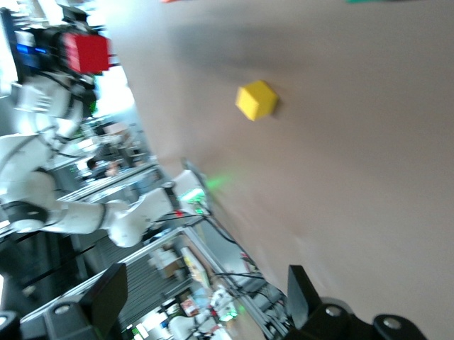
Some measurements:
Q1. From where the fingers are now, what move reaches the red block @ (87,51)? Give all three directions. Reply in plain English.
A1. 214 millimetres to the left, 220 millimetres up and 304 millimetres forward in the hand's frame.

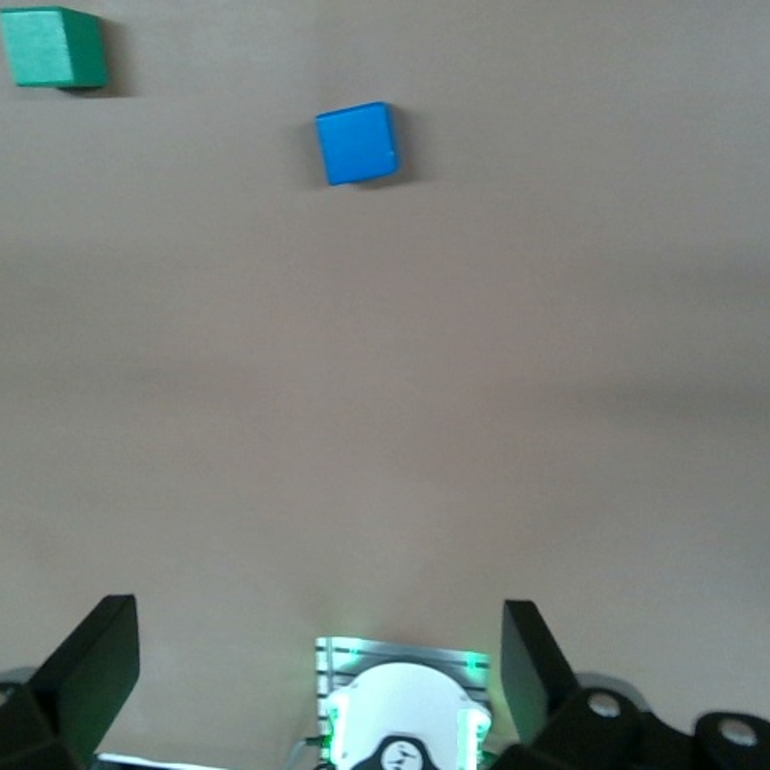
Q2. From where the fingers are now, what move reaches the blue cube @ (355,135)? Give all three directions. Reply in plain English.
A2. 4 millimetres to the right, 206 millimetres up and 305 millimetres forward in the hand's frame.

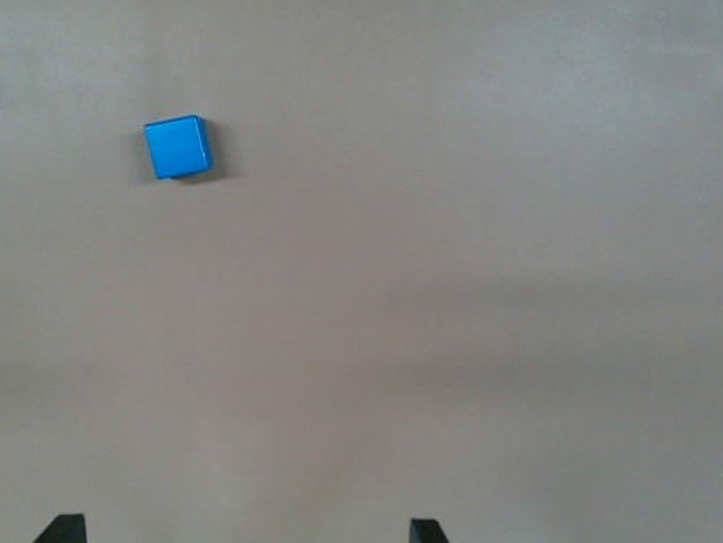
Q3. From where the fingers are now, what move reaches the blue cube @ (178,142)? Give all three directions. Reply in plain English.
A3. 89 millimetres to the left, 191 millimetres up and 366 millimetres forward in the hand's frame.

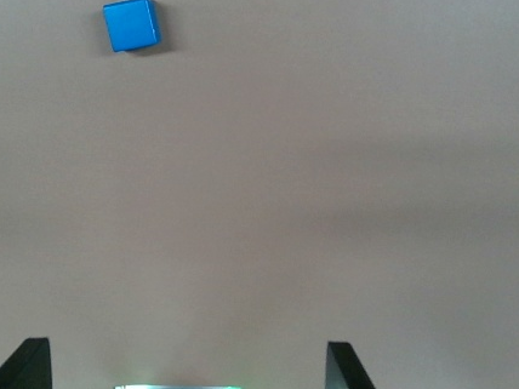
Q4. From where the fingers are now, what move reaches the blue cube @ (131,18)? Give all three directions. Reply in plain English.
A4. 87 millimetres to the left, 194 millimetres up and 367 millimetres forward in the hand's frame.

